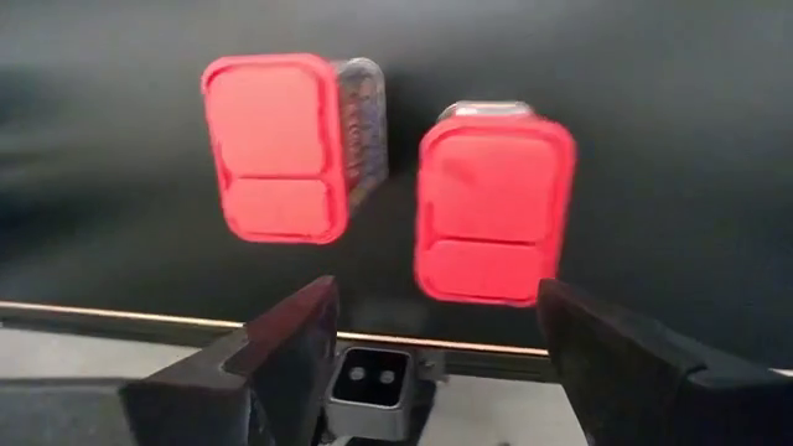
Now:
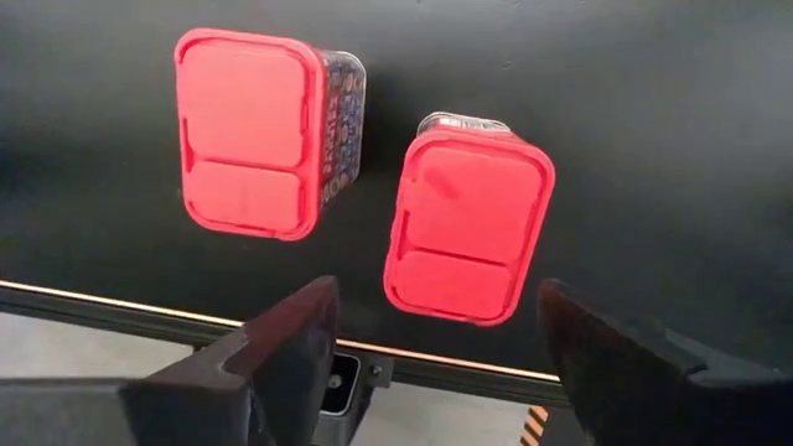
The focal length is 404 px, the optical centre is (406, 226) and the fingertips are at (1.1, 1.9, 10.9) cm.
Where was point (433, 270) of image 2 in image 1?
[462, 257]
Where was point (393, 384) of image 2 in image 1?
[452, 377]
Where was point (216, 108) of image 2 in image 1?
[244, 129]
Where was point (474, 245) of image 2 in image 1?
[500, 228]
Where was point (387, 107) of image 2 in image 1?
[409, 106]
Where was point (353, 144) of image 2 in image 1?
[378, 145]
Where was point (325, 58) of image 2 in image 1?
[336, 68]
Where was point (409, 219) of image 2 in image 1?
[433, 210]
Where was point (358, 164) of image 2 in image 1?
[386, 164]
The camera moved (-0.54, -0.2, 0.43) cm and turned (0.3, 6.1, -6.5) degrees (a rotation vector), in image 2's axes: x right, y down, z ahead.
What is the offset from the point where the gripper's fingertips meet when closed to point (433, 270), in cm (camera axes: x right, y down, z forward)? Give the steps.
Match in image 1: (462, 257)
Lens distortion: small
Without the rotation = (462, 257) rotated by (-0.3, -6.1, 6.5) degrees = (415, 263)
Parallax in x = 415 − 433 = -18 px
Pixels from centre = 415 − 406 = 9 px
Depth = (focal length × move right − pixels from centre × move ahead) ÷ parallax = (404 × (-0.54) − 9 × 0.43) ÷ (-18) = (-218.16 − 3.87) ÷ (-18) = -222.03 ÷ (-18) = 12.3 cm
Right of the camera = (x − centre x) × depth ÷ focal length = (433 − 406) × 12.3 ÷ 404 = 0.8 cm
Down from the camera = (y − centre y) × depth ÷ focal length = (270 − 226) × 12.3 ÷ 404 = 1.3 cm
Offset = (right, down, depth) − fingertips = (0.8, 1.3, 12.3) − (1.1, 1.9, 10.9) = (-0.3, -0.6, 1.4) cm
Between the fingers? maybe
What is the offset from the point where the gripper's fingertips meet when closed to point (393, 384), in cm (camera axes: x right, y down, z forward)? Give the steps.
Match in image 1: (452, 377)
Lens distortion: small
Without the rotation = (452, 377) rotated by (-0.3, -6.1, 6.5) degrees = (391, 381)
Parallax in y = 381 − 384 = -3 px, too small to triangulate
Depth ≈ 26.0 cm
Right of the camera = (x − centre x) × depth ÷ focal length = (393 − 406) × 26.0 ÷ 404 = -0.8 cm
Down from the camera = (y − centre y) × depth ÷ focal length = (384 − 226) × 26.0 ÷ 404 = 10.2 cm
Offset = (right, down, depth) − fingertips = (-0.8, 10.2, 26.0) − (1.1, 1.9, 10.9) = (-1.9, 8.3, 15.1) cm
Between the fingers? no
